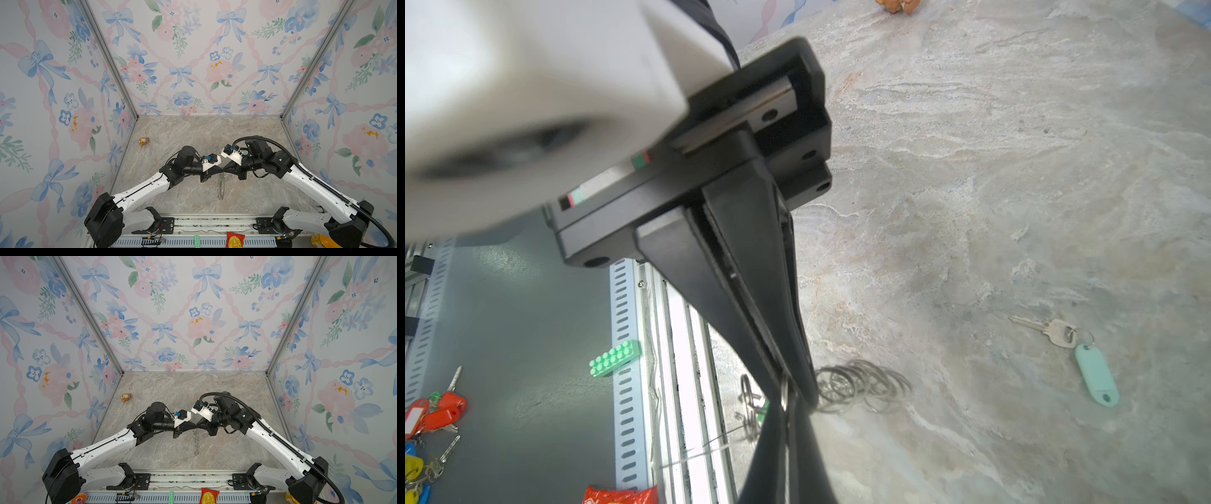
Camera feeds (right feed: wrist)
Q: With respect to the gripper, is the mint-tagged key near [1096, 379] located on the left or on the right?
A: right
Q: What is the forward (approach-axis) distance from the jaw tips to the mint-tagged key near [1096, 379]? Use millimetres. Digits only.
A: 122
